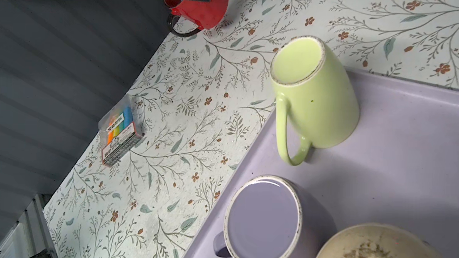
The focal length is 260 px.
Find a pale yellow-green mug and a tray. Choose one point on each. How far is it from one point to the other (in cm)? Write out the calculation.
Pale yellow-green mug: at (314, 91), depth ~ 24.1 cm
Tray: at (445, 163), depth ~ 24.3 cm
Difference in the image plane ~ 13.9 cm
Depth difference = 24.3 - 24.1 = 0.2 cm
Total distance = sqrt(difference in the image plane**2 + depth difference**2) = sqrt(13.9**2 + 0.2**2) = 13.9 cm
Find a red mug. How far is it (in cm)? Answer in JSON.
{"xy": [206, 13], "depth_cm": 46.0}
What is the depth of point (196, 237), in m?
0.332
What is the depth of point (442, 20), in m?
0.310
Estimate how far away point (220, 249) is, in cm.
25.5
